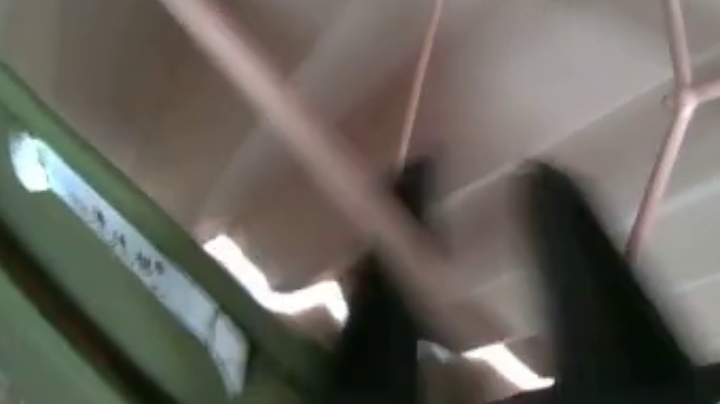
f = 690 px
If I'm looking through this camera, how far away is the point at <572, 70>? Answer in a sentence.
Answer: The z-distance from the camera to the point at <572, 70> is 52.5 centimetres.
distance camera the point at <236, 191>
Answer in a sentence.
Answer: The range from the camera to the point at <236, 191> is 91.4 centimetres.
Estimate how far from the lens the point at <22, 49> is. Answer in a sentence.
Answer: The point at <22, 49> has a depth from the camera of 73.0 centimetres.
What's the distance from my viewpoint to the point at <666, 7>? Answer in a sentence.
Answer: The distance from the camera to the point at <666, 7> is 44.5 centimetres.
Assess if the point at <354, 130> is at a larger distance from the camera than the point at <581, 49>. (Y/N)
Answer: Y.
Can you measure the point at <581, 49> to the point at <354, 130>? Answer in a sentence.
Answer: Taking depth into account, the point at <581, 49> and the point at <354, 130> are 25.6 centimetres apart.
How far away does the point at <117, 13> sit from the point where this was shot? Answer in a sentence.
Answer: From the look of it, the point at <117, 13> is 65.0 centimetres from the camera.
